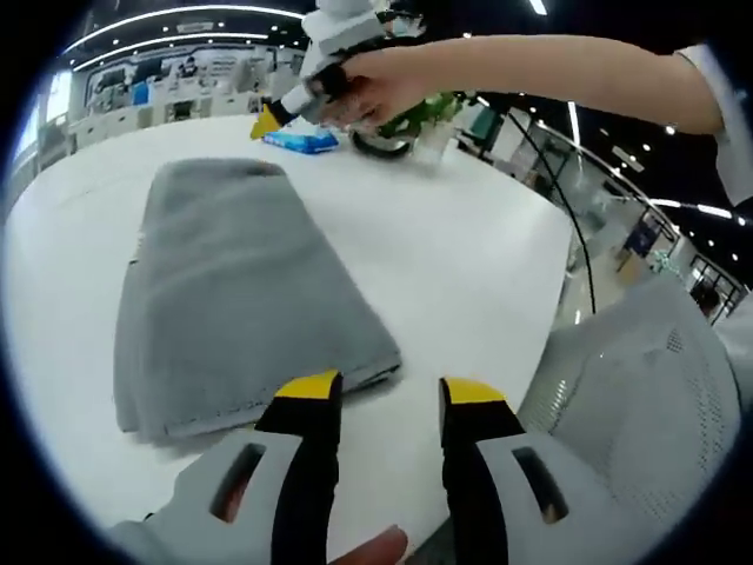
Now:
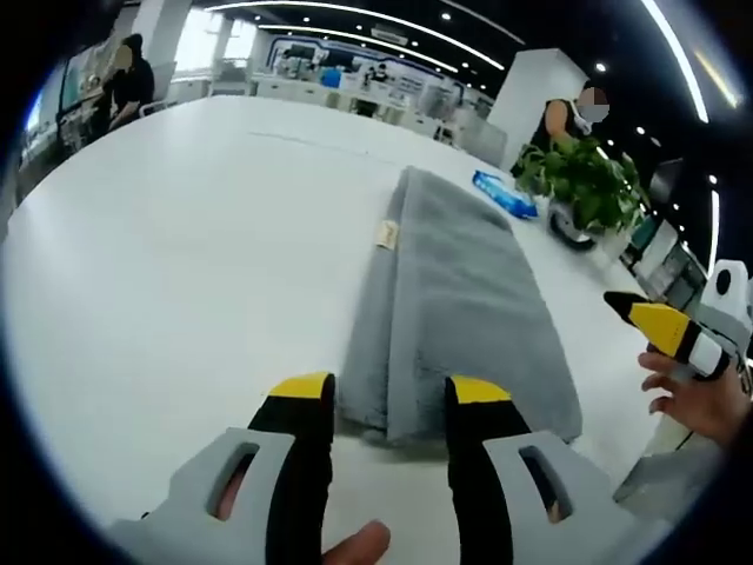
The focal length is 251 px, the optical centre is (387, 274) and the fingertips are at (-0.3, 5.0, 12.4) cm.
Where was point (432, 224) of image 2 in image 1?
[176, 215]
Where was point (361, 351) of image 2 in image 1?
[123, 366]
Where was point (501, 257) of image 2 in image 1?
[264, 205]
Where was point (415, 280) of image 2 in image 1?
[147, 281]
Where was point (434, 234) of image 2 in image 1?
[177, 224]
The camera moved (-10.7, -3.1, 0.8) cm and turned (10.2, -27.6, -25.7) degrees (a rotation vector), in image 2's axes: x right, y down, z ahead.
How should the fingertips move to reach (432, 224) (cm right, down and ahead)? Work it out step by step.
Match in image 1: (176, 215)
Lens distortion: too large to triangulate
Estimated depth ≈ 23.8 cm
Right of the camera = (x - centre x) × depth / focal length = (432 - 387) × 23.8 / 251 = 4.3 cm
Down from the camera = (y - centre y) × depth / focal length = (224 - 274) × 23.8 / 251 = -4.7 cm
Offset = (right, down, depth) - fingertips = (4.3, -4.7, 23.8) - (-0.3, 5.0, 12.4) = (4.6, -9.7, 11.4) cm
Between the fingers? no
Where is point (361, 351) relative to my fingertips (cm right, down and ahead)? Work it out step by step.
Match in image 1: (123, 366)
Lens distortion: too large to triangulate
Estimated depth ≈ 13.1 cm
Right of the camera ≈ -1.4 cm
Down from the camera ≈ 4.2 cm
Offset = (right, down, depth) - fingertips = (-1.4, 4.2, 13.1) - (-0.3, 5.0, 12.4) = (-1.1, -0.8, 0.7) cm
Between the fingers? maybe
